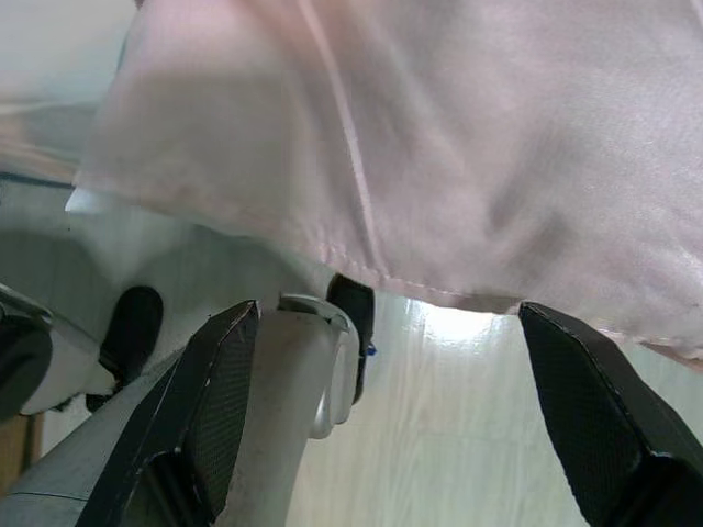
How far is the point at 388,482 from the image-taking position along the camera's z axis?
0.638m

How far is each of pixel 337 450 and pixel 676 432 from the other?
0.624 m

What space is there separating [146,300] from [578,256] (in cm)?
63.0

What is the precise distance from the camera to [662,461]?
66 mm

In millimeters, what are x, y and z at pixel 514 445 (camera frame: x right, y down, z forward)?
(231, 266, 629)

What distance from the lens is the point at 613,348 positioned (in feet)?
0.275

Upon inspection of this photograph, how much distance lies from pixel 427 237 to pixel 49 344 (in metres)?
0.379

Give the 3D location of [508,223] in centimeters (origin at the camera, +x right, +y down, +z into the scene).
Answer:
(4.3, -1.0, 12.3)

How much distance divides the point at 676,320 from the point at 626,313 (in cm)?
1.2

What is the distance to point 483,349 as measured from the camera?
63.0cm

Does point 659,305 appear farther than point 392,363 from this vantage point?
No

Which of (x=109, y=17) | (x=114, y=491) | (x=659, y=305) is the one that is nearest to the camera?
(x=114, y=491)

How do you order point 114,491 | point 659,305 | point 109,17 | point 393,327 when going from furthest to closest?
point 393,327, point 109,17, point 659,305, point 114,491

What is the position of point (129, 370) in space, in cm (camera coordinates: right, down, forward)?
(-31.1, 15.8, 62.0)

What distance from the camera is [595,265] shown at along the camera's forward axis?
11.8 cm

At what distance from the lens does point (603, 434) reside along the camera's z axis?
77 millimetres

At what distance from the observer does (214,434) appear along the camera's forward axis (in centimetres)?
7.8

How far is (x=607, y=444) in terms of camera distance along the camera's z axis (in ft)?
0.247

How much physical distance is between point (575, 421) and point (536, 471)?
650 millimetres

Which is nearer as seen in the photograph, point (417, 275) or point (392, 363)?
point (417, 275)

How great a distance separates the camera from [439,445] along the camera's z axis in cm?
63.1

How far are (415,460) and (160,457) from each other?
25.02 inches
